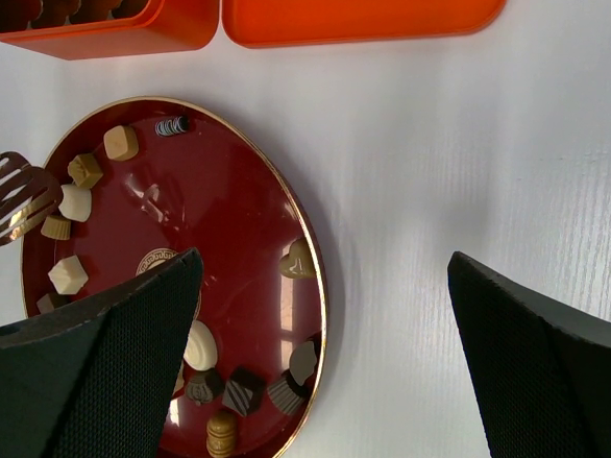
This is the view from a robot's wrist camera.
Moving the glossy orange plastic-looking box at (177, 21) over to the lid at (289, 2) requires a horizontal shift in the frame to the right.
Best lateral move for the gripper to line up with the plate at (200, 188): left.
Sliding the lid over to the plate at (200, 188) would move it in the image in this vertical direction: down.
The vertical direction in the picture that takes the glossy orange plastic-looking box at (177, 21) to the plate at (200, 188) is down.
